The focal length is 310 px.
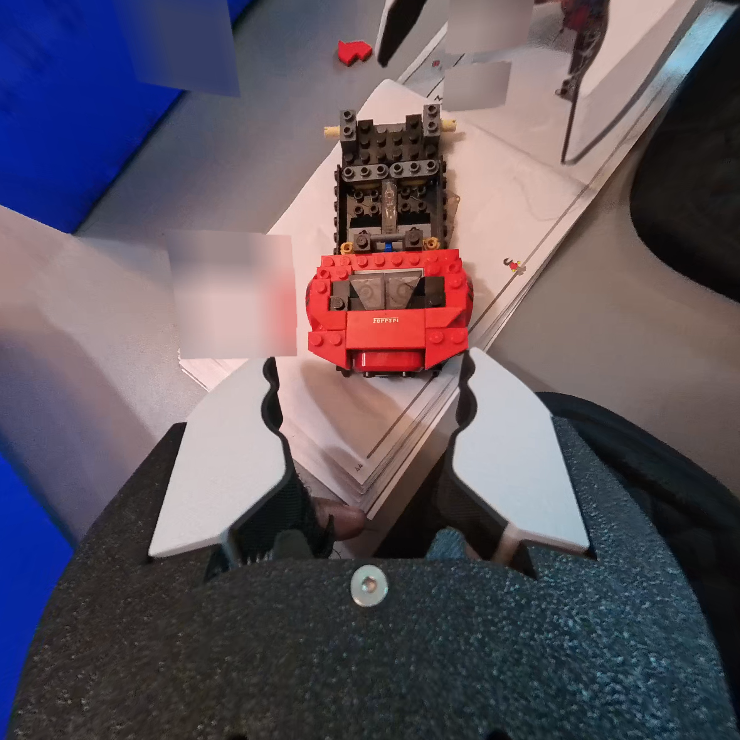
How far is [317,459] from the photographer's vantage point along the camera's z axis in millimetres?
152

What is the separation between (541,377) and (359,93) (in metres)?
0.191

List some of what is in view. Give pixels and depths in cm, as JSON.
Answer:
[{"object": "open white instruction booklet", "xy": [500, 208], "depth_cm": 15.6}]

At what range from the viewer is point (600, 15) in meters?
0.170

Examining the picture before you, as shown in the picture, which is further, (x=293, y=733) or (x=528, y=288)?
(x=528, y=288)

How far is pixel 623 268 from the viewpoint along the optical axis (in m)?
0.150

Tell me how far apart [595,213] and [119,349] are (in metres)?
0.262

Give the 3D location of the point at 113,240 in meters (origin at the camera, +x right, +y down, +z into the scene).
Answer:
(-0.152, -0.077, 0.184)

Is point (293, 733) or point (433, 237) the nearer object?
point (293, 733)

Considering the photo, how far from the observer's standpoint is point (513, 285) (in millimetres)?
151

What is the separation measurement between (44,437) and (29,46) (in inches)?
7.11

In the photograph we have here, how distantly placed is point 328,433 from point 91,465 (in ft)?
0.423

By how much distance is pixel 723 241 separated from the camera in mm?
131

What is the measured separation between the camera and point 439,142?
0.536 feet

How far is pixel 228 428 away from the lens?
3.38 inches

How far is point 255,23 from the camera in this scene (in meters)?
0.198

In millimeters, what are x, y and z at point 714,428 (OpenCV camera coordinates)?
(150, 26, 135)
